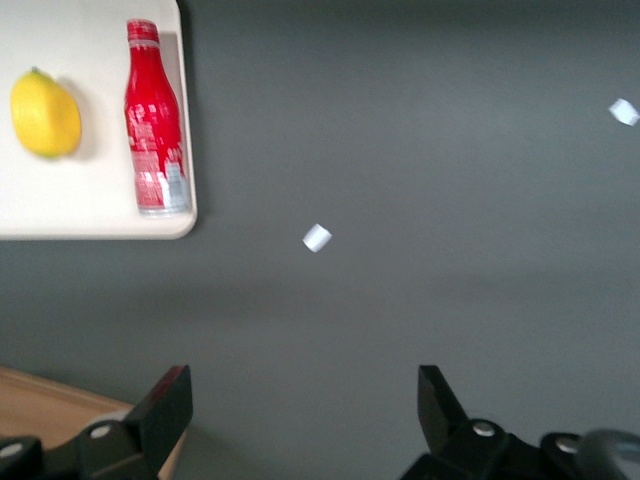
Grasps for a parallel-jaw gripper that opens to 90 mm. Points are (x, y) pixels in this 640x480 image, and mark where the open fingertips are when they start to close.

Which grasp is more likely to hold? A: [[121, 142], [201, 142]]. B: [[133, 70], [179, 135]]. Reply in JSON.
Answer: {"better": "A", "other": "finger_hits_object"}

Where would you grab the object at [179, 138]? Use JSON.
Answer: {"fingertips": [[123, 130], [196, 129]]}

